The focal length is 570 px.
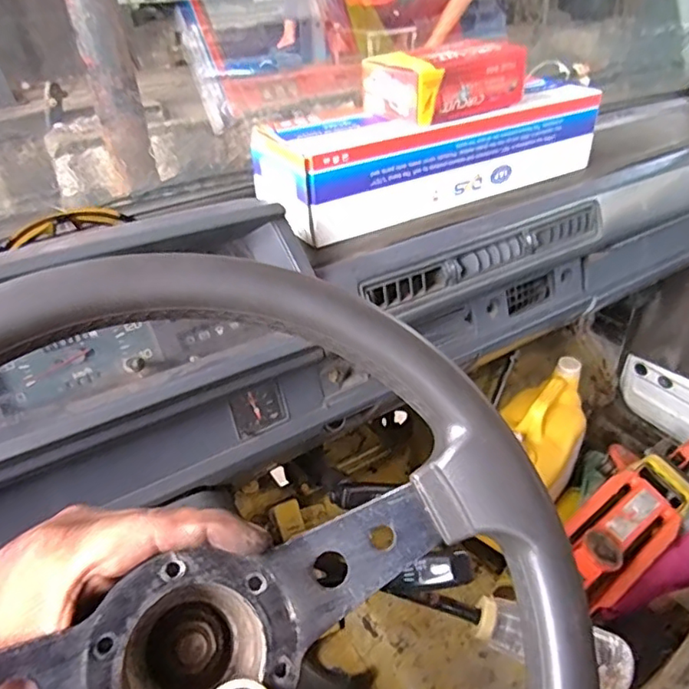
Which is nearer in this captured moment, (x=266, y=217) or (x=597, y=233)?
(x=266, y=217)

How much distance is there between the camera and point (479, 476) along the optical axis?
10.15 inches

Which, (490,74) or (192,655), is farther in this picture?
(490,74)

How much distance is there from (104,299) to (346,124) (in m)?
0.42

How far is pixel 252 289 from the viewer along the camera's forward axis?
10.12 inches

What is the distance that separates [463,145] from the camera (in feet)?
1.95

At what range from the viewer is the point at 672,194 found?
33.58 inches

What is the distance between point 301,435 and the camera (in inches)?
21.73

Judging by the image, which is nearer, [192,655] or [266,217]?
[192,655]

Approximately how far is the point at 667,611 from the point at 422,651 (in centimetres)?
35.9

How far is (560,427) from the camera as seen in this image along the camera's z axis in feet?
3.28

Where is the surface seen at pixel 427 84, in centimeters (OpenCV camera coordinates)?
(7.9, -24.8, 54.4)

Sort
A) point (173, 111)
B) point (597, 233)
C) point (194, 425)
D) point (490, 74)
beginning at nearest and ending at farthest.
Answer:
point (194, 425), point (490, 74), point (597, 233), point (173, 111)

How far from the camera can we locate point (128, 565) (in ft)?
0.76

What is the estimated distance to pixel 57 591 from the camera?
223 millimetres

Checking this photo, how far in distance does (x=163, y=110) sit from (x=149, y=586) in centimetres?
242.0

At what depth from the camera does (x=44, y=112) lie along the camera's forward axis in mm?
2441

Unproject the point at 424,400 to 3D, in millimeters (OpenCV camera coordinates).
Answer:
(38, 26, 268)

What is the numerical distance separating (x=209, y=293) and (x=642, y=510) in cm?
89.8

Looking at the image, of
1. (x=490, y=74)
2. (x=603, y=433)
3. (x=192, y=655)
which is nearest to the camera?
(x=192, y=655)

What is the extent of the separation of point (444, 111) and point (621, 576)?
70.3 centimetres

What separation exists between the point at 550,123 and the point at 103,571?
63.7cm

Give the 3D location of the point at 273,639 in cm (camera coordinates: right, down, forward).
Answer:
(-3.0, 12.4, 23.9)
